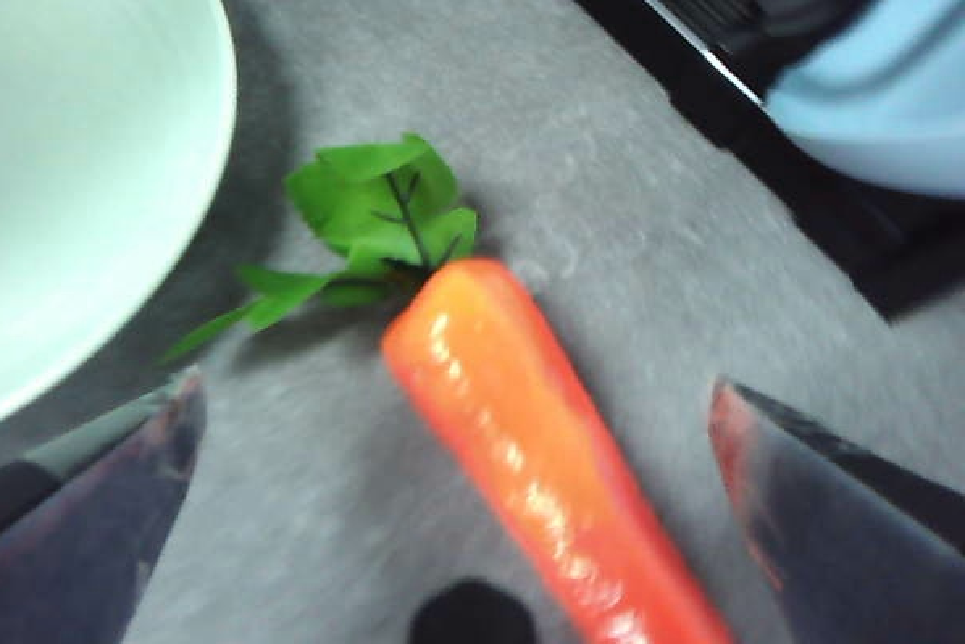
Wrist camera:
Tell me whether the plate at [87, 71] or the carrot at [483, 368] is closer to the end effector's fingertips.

carrot

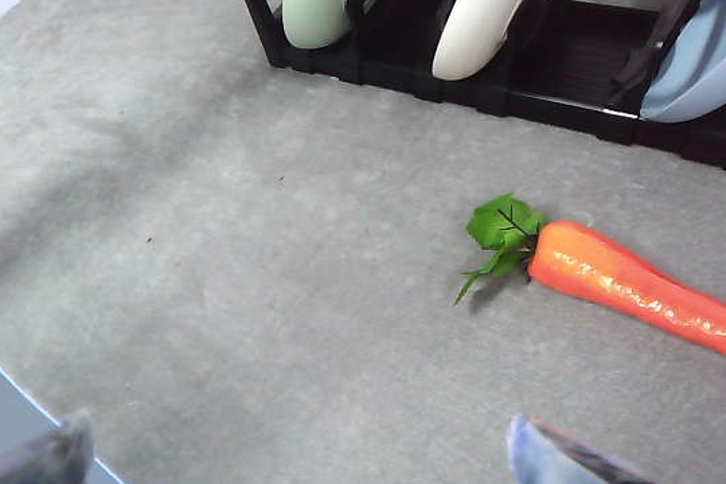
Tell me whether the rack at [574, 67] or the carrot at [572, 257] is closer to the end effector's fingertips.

carrot

